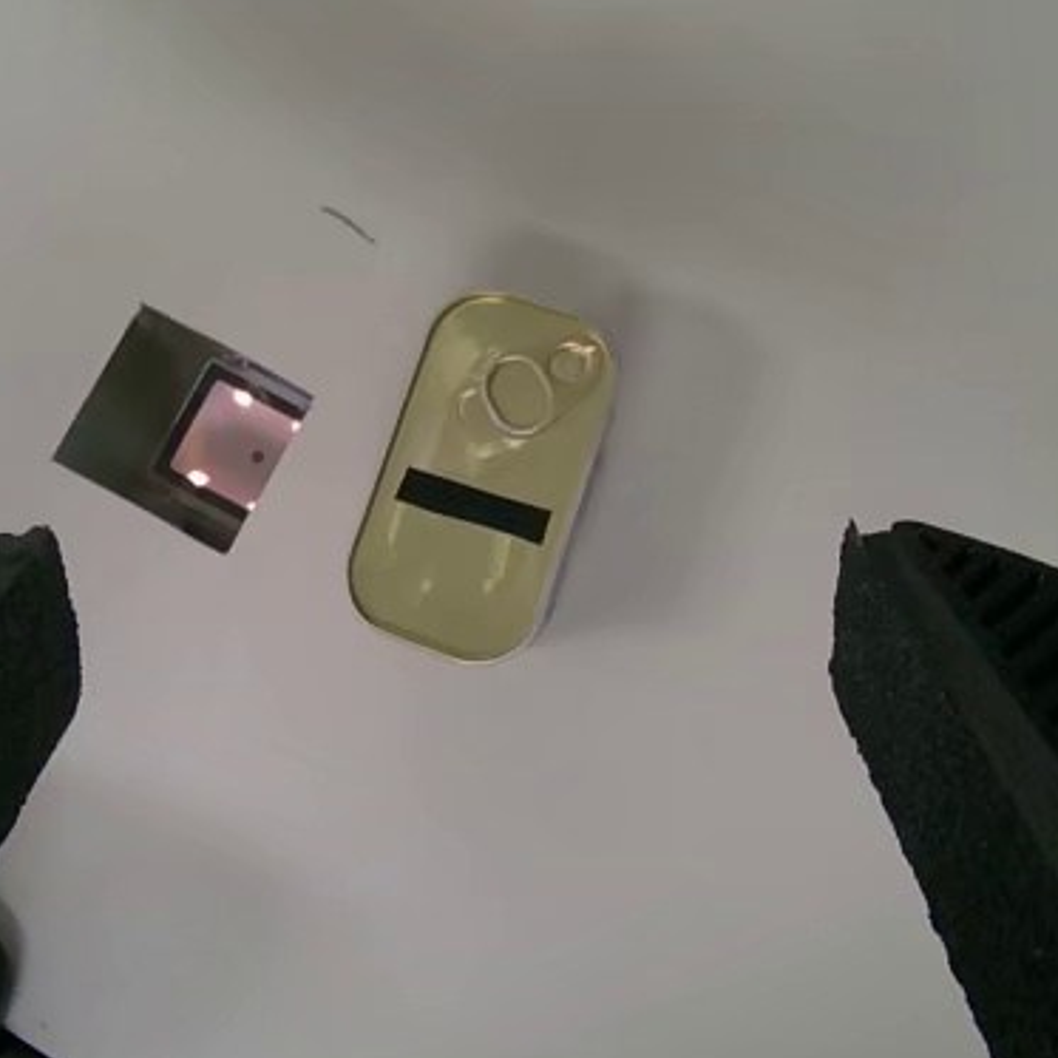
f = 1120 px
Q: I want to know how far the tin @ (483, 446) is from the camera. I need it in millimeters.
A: 303 mm.
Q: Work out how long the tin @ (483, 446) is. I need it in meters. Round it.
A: 0.10 m.
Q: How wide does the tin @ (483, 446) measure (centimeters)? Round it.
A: 6 cm.
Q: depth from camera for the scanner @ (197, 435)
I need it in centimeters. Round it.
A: 36 cm.
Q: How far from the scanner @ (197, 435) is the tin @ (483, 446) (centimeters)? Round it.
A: 11 cm.
